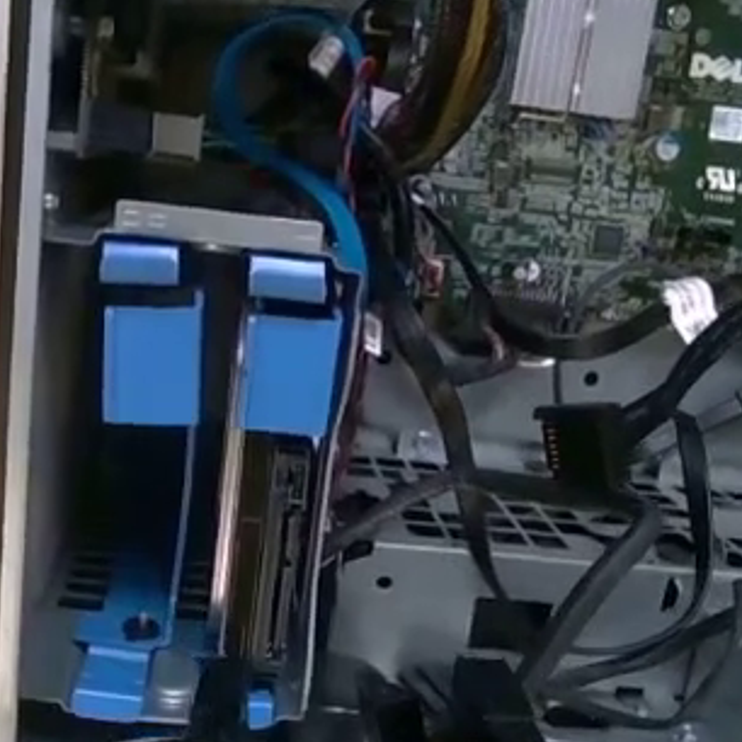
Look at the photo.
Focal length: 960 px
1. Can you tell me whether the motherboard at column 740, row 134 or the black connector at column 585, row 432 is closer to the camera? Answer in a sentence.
Of the black connector at column 585, row 432 and the motherboard at column 740, row 134, the one nearer the lens is the black connector.
